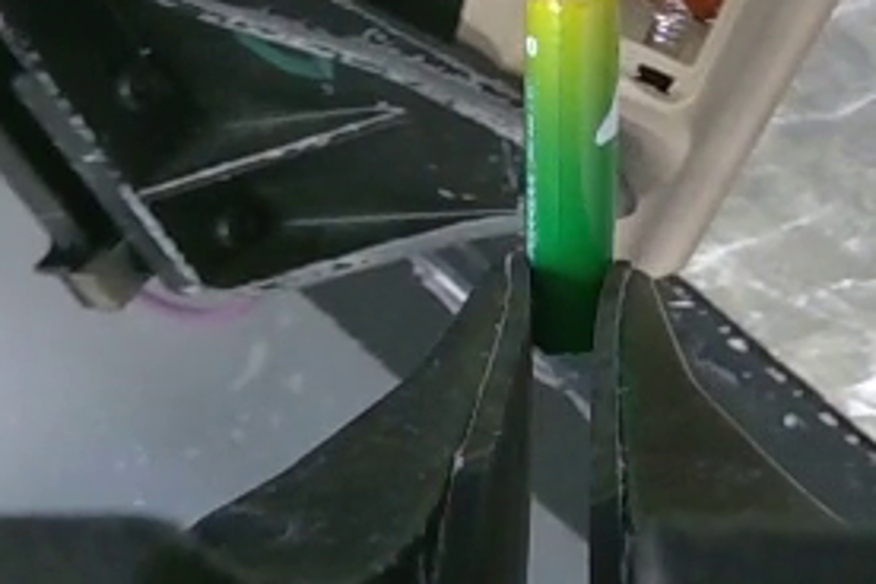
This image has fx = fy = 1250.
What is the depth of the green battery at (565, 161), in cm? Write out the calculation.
Real size ≈ 1.0 cm
Edges: (525, 161), (617, 161)
Size in pixels = 617 − 525 = 92 px
Distance from the camera = focal length × real size ÷ size in pixels = 1250 × 1.0 ÷ 92 = 13.6 cm
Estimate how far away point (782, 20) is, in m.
0.166
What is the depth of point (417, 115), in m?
0.190
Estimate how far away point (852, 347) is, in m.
0.404
